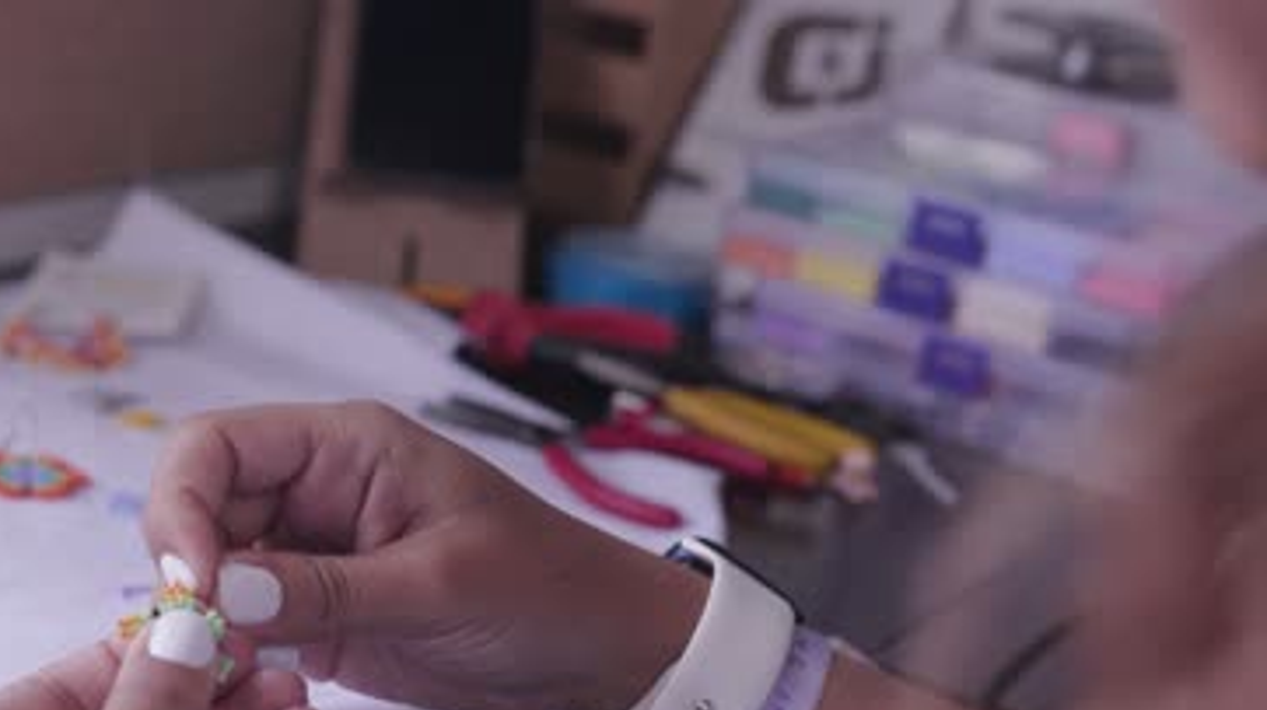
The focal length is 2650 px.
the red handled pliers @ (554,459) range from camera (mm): 874
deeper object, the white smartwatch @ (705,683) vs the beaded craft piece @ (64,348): beaded craft piece
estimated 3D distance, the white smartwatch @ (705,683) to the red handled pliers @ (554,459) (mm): 154
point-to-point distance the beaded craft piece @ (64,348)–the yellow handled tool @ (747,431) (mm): 237
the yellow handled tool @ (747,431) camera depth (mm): 911
